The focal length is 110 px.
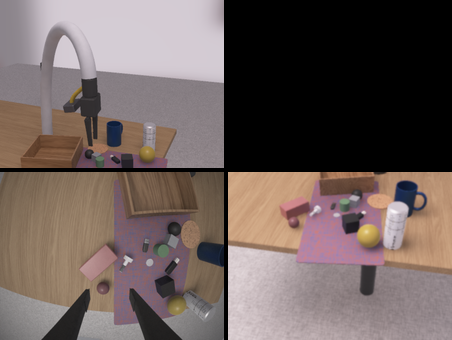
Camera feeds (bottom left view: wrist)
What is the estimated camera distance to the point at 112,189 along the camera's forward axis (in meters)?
0.269

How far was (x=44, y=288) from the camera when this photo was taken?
305 mm

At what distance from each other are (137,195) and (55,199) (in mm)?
223

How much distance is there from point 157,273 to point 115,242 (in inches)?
6.07

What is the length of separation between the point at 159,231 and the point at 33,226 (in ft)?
1.184

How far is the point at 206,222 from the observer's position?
301 mm

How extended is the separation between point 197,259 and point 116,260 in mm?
291

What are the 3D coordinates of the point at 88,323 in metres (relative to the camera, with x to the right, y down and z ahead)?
(-0.303, 0.873, 1.265)

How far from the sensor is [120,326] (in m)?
1.302

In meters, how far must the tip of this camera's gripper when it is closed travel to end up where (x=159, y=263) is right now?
0.237

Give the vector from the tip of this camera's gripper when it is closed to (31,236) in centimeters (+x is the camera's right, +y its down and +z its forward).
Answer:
(-23.2, -9.8, 15.4)

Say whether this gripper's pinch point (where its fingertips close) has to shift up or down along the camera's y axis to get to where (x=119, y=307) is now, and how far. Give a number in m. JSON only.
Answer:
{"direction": "down", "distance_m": 0.116}

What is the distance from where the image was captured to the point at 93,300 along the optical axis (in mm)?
321

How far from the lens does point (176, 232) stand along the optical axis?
0.854ft

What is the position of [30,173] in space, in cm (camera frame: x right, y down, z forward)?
(-26.6, -27.1, 23.5)

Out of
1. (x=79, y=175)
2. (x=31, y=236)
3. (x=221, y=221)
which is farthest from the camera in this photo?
(x=221, y=221)

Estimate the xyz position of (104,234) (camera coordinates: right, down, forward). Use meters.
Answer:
(-0.019, -0.055, 0.290)

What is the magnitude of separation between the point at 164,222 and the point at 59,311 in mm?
1456

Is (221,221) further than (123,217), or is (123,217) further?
(221,221)

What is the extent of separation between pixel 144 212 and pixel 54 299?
352 mm

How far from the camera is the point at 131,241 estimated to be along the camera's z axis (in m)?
0.295

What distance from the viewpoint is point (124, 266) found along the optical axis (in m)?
0.290

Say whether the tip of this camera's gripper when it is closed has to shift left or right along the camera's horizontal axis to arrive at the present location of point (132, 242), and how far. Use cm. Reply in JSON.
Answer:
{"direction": "right", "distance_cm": 5.6}

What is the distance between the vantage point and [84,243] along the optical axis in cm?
29.0

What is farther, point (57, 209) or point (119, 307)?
point (119, 307)

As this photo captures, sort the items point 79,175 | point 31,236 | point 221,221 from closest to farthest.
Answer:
point 79,175, point 31,236, point 221,221
